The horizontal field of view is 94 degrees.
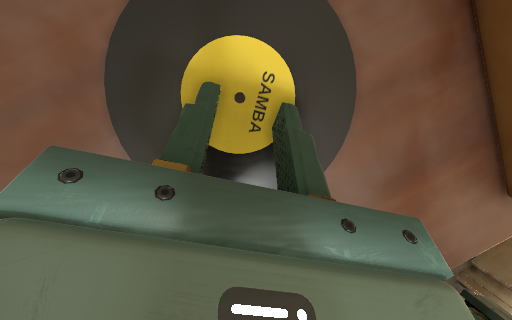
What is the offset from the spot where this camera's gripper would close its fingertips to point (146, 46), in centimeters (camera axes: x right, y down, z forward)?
(-6.5, -4.0, 0.4)

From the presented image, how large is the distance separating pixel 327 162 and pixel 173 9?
150 mm

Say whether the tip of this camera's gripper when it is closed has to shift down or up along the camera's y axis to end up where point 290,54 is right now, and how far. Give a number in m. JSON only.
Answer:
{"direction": "up", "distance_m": 0.041}

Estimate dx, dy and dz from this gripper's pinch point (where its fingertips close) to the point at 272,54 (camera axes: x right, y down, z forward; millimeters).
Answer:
(16, -40, 16)

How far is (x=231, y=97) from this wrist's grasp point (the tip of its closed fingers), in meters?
0.03

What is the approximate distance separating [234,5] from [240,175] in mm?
114

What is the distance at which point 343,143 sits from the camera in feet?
0.63

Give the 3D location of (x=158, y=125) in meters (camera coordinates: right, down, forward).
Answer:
(-0.067, -0.024, 0.166)

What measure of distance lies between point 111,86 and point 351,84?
0.544ft

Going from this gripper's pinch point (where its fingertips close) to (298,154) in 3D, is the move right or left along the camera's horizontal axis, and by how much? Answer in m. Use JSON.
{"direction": "right", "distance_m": 0.024}

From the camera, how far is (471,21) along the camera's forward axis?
0.600ft

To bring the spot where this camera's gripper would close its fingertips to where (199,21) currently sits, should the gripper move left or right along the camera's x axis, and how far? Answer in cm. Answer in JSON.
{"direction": "left", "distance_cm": 3.1}

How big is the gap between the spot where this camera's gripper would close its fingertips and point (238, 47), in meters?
0.04

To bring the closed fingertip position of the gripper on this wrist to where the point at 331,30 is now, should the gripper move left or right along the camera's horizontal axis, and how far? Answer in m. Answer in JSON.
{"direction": "right", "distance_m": 0.057}

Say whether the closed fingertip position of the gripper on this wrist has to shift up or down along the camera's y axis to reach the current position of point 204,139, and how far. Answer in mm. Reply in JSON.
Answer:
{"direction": "down", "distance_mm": 24}

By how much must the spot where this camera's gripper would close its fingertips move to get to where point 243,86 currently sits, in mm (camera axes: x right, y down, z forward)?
(-4, -19, 18)

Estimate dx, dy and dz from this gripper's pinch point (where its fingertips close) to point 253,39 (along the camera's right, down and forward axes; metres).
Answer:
(0.003, -0.048, 0.012)

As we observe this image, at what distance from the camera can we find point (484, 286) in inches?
46.76

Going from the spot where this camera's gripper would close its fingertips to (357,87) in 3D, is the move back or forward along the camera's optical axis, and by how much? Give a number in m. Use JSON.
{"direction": "forward", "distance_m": 0.033}

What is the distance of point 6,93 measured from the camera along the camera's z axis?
0.492 ft
